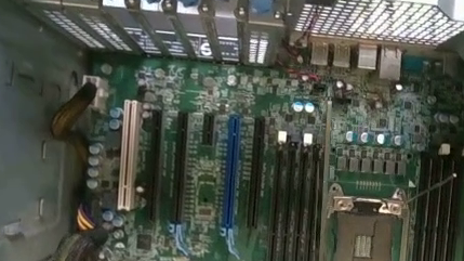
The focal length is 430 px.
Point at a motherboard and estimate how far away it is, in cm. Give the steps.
Pixel: (242, 184)
Edge pixels: (79, 215), (416, 215)
Apparent size = 416 - 79 = 337 px
True size ≈ 27.5 cm
Depth = focal length * true size / apparent size = 430 * 27.5 / 337 = 35.1 cm
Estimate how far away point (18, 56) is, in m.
0.25
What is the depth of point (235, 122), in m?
0.34
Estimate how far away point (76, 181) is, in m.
0.34
